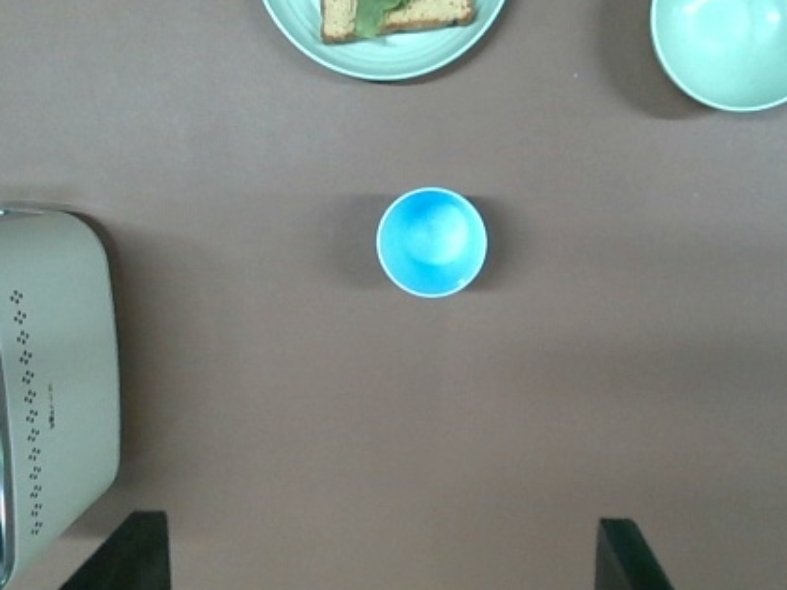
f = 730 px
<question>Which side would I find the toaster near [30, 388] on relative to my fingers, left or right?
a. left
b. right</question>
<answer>a</answer>
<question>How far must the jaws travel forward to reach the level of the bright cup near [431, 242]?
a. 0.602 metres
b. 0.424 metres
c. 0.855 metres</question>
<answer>b</answer>
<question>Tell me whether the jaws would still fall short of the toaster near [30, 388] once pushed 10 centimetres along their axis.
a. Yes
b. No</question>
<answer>a</answer>
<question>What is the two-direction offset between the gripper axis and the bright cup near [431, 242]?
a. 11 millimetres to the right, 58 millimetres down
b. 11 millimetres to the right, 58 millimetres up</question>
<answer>b</answer>
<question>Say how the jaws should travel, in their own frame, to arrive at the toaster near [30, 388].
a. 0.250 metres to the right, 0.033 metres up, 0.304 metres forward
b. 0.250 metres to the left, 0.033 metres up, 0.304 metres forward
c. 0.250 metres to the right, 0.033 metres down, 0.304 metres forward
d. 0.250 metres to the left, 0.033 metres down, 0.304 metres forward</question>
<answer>d</answer>
